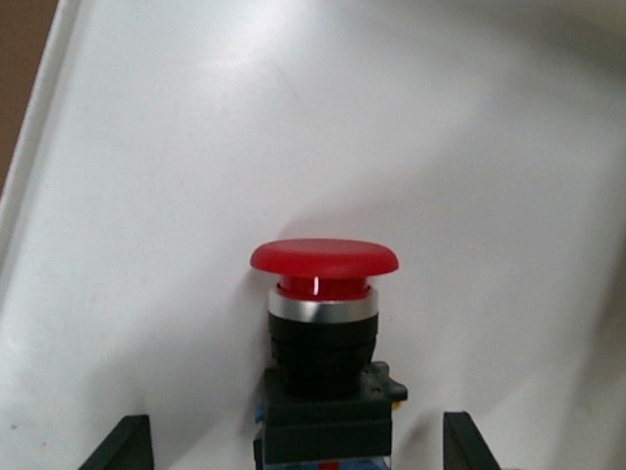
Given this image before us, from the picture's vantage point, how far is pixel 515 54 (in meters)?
0.160

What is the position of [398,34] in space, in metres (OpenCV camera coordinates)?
(0.027, -0.062, 0.156)

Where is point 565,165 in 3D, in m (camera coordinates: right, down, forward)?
(0.083, -0.023, 0.164)

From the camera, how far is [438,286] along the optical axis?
160 millimetres

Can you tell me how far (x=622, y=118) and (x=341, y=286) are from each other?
0.118m

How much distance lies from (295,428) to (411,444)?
0.059m

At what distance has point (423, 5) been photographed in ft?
0.512

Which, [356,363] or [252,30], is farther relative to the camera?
[252,30]

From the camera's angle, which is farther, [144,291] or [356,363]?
[144,291]

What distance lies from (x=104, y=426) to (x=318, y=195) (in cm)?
9.3

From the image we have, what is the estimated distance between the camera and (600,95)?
0.540ft

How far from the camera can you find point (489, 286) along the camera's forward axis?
6.40 inches

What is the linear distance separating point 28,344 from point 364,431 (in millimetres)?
97

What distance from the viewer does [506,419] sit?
6.52 inches

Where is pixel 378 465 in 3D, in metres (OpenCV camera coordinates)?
(0.017, 0.059, 0.127)

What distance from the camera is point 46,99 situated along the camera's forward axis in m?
0.142

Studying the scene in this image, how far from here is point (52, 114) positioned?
0.471ft

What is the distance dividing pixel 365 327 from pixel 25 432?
0.334 ft

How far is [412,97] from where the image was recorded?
15.7 centimetres

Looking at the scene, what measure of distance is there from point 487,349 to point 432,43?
10.0 centimetres

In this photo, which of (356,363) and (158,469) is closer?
(356,363)
